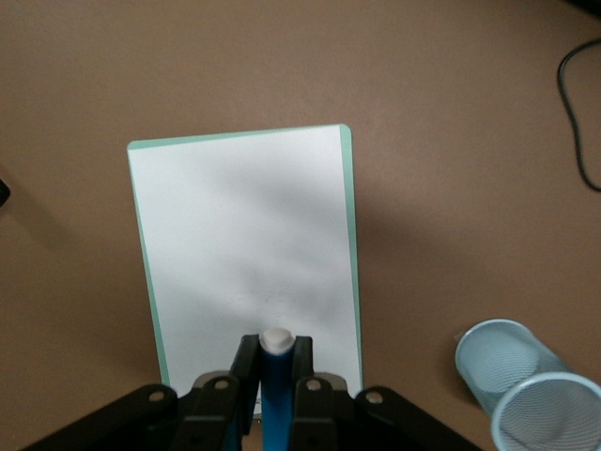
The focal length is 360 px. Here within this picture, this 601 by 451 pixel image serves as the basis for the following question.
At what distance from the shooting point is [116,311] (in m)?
0.396

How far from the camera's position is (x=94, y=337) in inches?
15.91

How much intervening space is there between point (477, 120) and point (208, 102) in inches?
9.99

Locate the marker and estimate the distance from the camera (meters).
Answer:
(276,381), 0.156 meters

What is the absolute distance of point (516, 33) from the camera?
1.048 feet

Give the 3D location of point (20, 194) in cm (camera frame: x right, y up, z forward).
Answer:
(-29.9, 3.4, 38.1)

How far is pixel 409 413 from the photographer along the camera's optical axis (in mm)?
103

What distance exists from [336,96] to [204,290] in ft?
0.776

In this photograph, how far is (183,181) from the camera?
0.363 meters

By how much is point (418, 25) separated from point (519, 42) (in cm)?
9.1

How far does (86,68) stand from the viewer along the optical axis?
0.353m

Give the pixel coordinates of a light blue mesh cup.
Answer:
[526, 385]

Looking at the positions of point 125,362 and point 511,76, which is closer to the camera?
point 511,76

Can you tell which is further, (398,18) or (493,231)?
(493,231)

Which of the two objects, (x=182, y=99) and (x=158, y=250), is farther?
(x=158, y=250)

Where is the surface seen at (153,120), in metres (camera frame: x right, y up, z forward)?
(-0.147, 0.105, 0.357)

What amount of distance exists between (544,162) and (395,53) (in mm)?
171

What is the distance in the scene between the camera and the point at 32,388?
422 mm

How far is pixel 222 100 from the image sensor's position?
349mm
